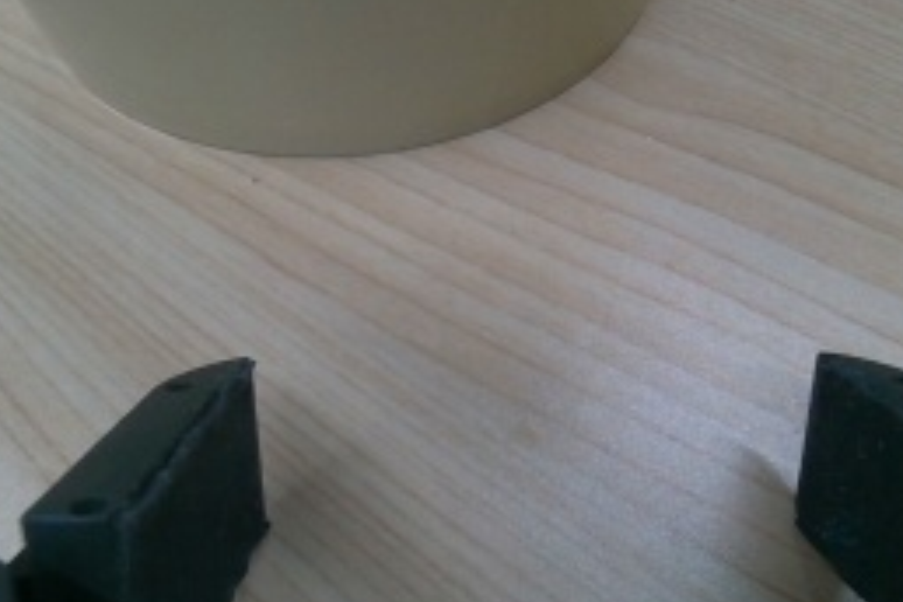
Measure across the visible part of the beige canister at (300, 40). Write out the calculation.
Actual size ≈ 10.3 cm
Edges: (50, 40), (617, 40)
Size in the image = 617 − 50 = 567 px
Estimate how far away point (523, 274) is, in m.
0.124
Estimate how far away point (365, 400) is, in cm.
11.3
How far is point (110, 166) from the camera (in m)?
0.137
